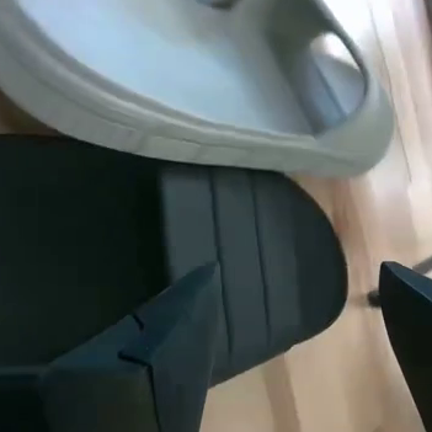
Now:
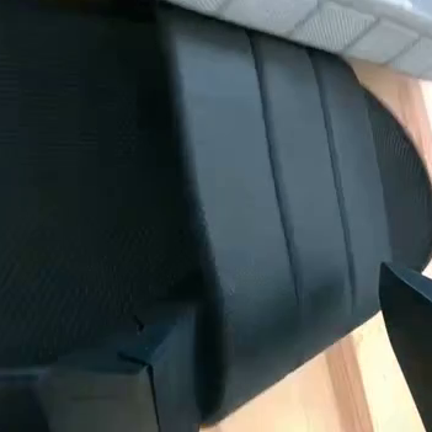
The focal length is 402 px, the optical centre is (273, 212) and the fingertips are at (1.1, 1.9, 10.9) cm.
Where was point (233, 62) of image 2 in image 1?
[196, 186]
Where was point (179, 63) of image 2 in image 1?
[165, 191]
